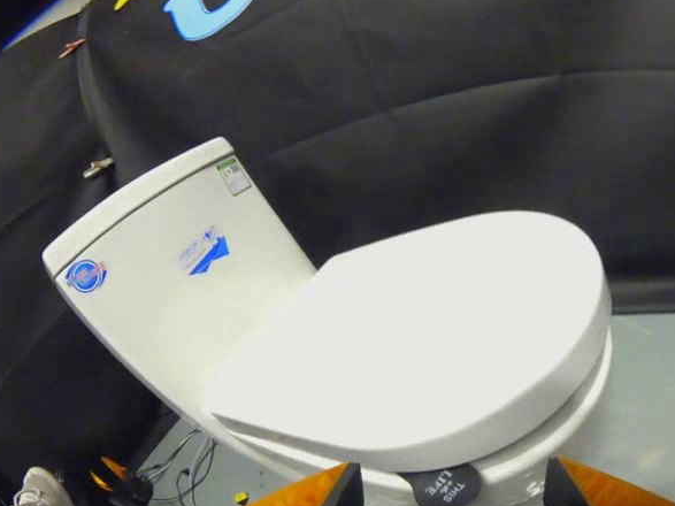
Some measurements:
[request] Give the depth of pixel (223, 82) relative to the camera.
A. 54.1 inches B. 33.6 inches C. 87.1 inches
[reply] B
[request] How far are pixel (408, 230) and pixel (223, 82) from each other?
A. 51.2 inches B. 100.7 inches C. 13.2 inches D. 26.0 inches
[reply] D
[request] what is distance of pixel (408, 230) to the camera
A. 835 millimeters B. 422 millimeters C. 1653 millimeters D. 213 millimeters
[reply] A
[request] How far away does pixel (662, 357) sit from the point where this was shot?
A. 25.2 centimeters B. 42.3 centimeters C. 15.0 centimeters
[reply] B
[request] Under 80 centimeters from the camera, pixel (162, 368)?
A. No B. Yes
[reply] B
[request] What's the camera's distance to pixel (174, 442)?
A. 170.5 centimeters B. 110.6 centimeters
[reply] B
